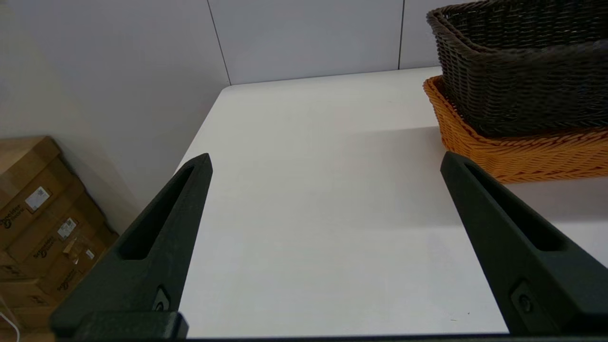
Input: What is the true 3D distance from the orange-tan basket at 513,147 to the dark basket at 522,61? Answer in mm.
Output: 87
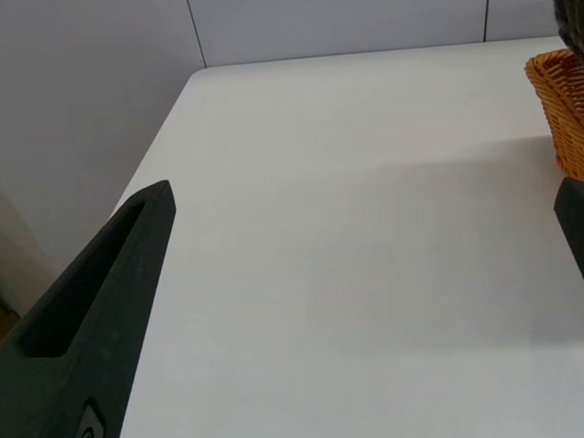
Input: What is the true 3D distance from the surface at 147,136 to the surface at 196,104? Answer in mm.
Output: 202
